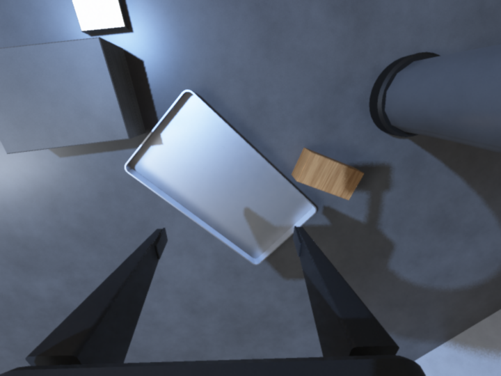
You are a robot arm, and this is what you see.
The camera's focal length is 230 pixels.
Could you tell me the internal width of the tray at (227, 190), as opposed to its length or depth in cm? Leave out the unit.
12
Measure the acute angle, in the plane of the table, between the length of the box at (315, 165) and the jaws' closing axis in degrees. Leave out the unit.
21
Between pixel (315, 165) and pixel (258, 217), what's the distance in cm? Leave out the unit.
11
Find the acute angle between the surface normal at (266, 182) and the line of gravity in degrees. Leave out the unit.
0
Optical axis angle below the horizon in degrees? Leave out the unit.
69
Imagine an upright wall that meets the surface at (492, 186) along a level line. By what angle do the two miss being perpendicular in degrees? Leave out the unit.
0
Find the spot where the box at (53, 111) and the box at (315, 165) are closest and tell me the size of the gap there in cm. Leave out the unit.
18
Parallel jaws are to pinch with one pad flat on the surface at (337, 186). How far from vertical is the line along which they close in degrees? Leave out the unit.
0
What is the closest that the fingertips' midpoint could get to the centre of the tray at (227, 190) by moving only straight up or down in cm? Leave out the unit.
2
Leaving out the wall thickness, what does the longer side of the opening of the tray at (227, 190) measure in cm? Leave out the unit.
22
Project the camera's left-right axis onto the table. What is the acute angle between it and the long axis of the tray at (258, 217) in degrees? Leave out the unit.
43
